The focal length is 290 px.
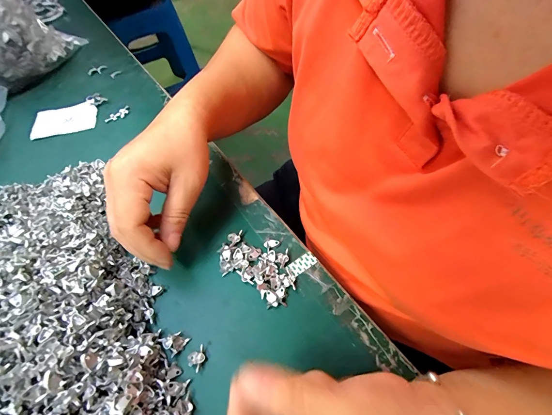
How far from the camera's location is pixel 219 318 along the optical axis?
24.1cm

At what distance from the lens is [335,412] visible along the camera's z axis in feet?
0.447

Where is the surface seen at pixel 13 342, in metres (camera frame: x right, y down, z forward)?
(-0.173, 0.089, 0.193)

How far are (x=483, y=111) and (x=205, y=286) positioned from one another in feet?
0.741

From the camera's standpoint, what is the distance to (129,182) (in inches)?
7.71

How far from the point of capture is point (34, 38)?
383mm

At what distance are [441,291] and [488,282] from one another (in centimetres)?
2.6

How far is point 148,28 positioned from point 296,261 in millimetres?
1102

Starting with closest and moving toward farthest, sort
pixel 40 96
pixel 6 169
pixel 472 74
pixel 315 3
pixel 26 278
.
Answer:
pixel 472 74, pixel 315 3, pixel 26 278, pixel 6 169, pixel 40 96

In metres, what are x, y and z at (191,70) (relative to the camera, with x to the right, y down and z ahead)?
(-0.343, -0.558, 1.189)

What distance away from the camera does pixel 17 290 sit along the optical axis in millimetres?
209

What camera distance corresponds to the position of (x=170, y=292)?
252mm

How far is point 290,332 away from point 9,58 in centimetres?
47.0

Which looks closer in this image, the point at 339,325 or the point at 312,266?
the point at 339,325

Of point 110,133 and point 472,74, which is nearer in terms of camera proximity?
point 472,74

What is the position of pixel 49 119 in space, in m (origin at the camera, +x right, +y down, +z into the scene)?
(-0.290, -0.112, 0.373)

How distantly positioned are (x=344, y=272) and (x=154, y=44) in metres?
1.526

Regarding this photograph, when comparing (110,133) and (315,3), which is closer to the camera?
(315,3)

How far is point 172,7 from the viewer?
104.0 centimetres

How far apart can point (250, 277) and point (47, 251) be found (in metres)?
0.165

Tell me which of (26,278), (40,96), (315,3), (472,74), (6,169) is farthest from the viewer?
(40,96)

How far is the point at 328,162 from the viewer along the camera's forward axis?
227 millimetres

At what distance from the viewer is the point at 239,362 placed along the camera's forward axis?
22.3 cm
